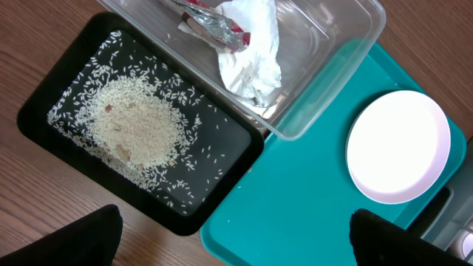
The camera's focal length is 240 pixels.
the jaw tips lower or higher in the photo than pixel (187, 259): higher
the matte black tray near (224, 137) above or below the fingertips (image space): above
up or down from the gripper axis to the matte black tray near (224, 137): down
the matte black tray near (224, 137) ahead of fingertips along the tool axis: 0.252 meters
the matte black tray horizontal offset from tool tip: left: 0.020 meters
